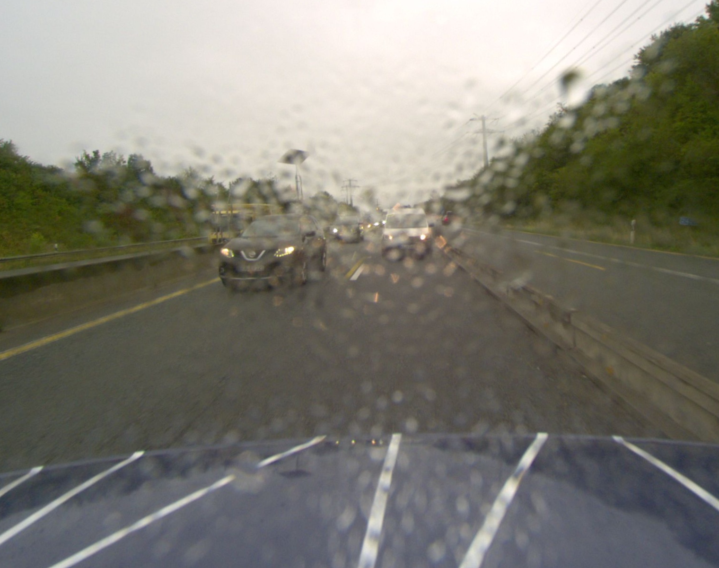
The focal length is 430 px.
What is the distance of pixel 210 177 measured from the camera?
262 ft

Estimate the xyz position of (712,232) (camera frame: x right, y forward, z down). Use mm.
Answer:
(13599, 15279, -1918)

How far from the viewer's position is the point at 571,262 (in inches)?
506

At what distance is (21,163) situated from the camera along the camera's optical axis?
44133 mm

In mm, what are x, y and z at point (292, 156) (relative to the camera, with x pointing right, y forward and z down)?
(-4781, 30834, -9311)

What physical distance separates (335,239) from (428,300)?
17.0 m

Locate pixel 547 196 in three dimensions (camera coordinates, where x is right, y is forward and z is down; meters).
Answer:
(14.88, 32.07, -6.91)

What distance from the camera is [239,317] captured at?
25.8 ft

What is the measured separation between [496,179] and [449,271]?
2163 inches

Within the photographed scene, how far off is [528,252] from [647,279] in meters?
7.24

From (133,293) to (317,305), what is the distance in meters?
4.52

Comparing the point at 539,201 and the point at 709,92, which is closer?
the point at 709,92

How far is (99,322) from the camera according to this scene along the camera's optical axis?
805 centimetres

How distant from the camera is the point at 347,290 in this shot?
32.5 feet

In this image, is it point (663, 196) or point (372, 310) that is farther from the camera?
point (663, 196)

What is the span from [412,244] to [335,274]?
11.7 ft

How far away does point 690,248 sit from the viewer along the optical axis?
1385 cm

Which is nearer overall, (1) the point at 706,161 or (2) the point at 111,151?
(1) the point at 706,161

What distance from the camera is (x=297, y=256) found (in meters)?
9.82

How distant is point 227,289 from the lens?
9979 millimetres

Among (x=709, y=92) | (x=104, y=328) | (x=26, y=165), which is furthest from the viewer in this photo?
(x=26, y=165)

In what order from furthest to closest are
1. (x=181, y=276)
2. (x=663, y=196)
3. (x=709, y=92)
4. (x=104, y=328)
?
(x=709, y=92), (x=663, y=196), (x=181, y=276), (x=104, y=328)

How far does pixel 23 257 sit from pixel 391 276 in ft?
92.6
